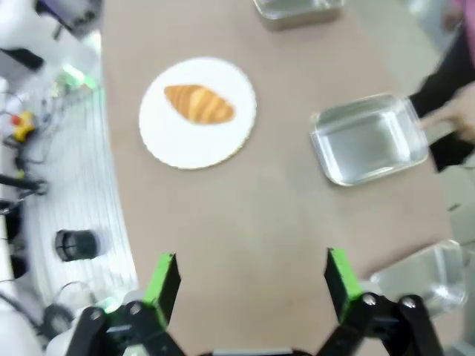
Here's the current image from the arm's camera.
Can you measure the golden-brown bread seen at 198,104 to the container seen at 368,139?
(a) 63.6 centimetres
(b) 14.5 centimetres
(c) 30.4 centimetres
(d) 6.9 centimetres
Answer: c
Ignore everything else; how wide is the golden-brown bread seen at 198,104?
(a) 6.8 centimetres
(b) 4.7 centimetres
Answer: a
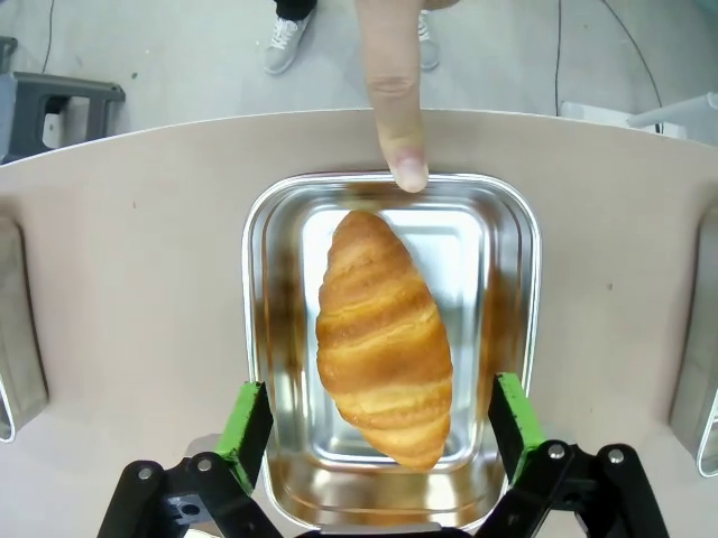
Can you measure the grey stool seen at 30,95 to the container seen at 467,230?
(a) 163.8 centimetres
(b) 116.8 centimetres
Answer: b
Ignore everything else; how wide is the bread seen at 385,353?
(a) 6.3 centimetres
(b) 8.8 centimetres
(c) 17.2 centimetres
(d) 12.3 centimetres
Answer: a
